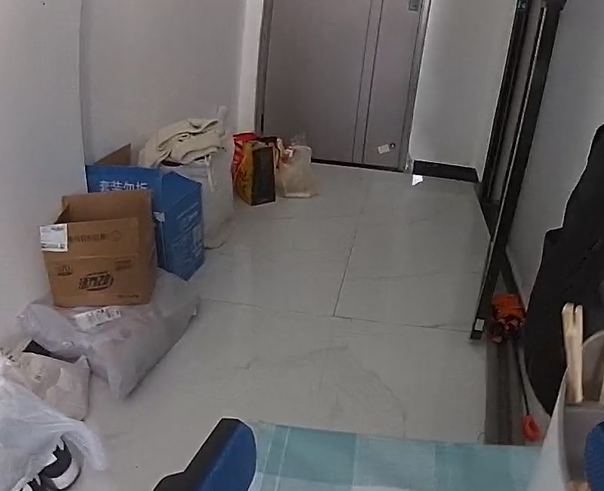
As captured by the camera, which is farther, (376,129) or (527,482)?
(376,129)

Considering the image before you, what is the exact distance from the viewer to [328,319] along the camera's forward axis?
1.282m

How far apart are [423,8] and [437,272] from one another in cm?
146.3

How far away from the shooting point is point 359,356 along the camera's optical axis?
3.731ft

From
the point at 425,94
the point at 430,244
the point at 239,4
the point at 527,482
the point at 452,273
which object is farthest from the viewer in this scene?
the point at 425,94

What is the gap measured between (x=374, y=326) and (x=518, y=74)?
1.388 meters

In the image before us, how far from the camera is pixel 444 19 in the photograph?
2.146m

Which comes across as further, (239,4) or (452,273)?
(239,4)

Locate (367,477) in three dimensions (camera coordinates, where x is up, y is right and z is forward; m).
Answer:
(-0.188, 0.047, 0.351)

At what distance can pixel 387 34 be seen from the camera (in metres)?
2.261

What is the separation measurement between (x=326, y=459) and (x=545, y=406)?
0.410 m

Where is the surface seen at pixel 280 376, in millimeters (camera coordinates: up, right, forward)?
(-298, -56, 1071)

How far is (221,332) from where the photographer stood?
1220 millimetres

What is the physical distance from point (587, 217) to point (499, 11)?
197.7cm

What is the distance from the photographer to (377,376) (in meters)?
1.071

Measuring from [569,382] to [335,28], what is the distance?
2408 millimetres

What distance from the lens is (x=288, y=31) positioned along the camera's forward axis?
2.371 meters

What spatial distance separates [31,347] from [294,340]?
2.248ft

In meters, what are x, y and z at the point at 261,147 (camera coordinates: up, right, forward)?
(0.400, -0.177, 1.928)

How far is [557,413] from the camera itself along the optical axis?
0.229m

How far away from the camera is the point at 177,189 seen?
53.54 inches

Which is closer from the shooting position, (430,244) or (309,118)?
(430,244)

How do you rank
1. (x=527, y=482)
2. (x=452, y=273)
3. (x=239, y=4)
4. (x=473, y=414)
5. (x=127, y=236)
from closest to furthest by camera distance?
(x=527, y=482) → (x=473, y=414) → (x=127, y=236) → (x=452, y=273) → (x=239, y=4)
